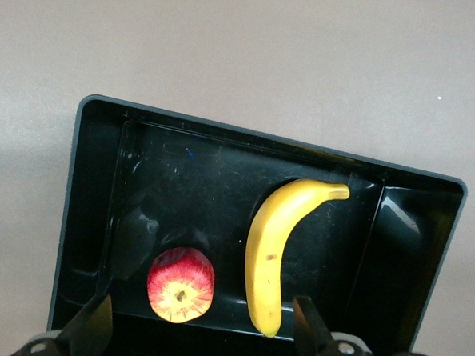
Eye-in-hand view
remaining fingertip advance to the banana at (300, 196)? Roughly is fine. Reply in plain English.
Close to 15 cm.
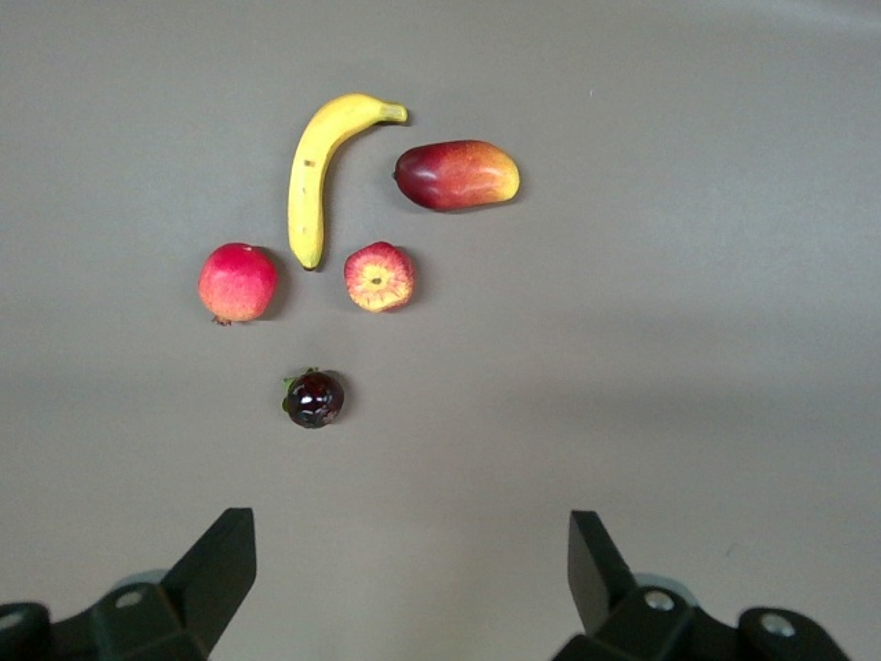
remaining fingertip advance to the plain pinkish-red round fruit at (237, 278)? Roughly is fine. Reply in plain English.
Close to 37 cm.
